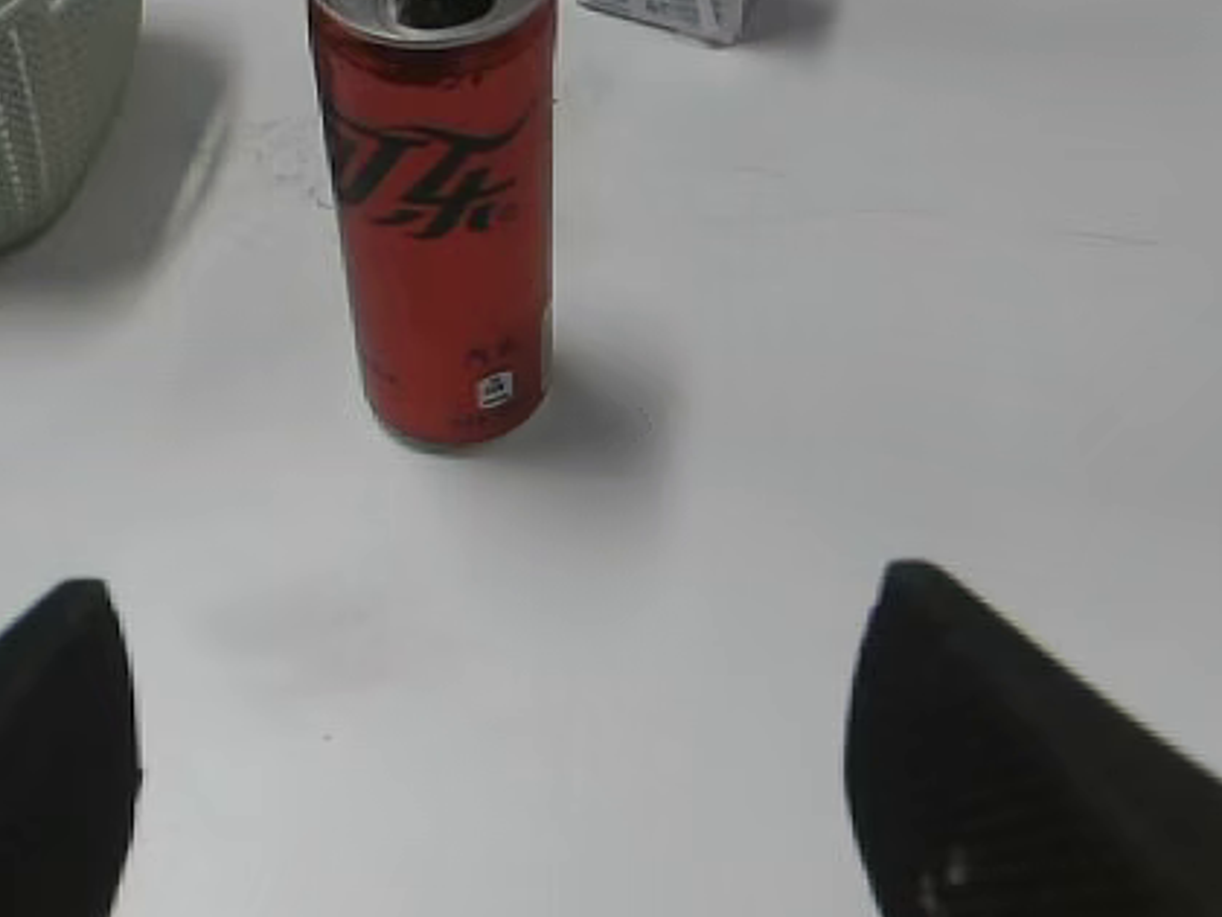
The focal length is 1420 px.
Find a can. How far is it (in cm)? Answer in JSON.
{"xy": [429, 179], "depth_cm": 34.4}
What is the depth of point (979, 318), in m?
0.446
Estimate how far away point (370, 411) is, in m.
0.433
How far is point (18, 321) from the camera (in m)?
0.465
